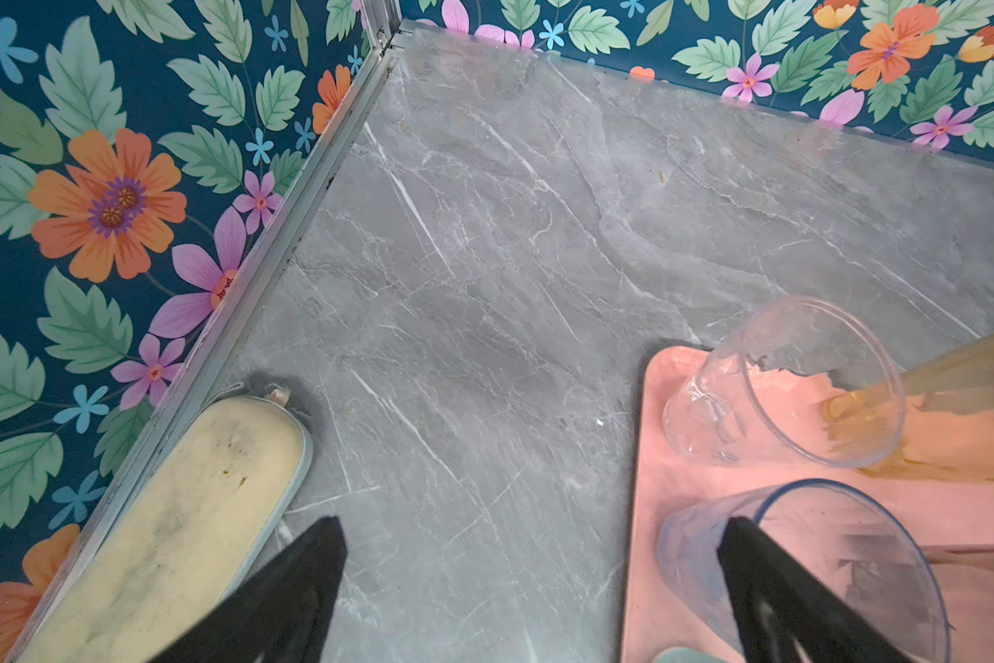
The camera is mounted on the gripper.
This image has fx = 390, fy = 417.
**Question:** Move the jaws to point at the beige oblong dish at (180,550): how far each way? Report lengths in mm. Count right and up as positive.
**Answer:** -206, -125

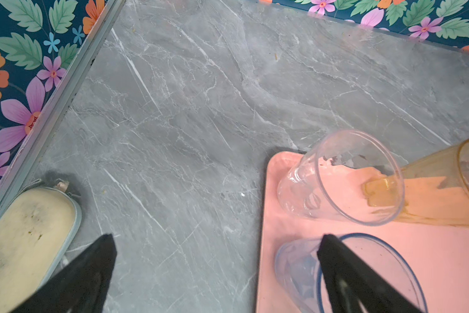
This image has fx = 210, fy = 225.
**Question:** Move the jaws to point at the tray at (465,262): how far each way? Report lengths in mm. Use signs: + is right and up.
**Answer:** 352, -214

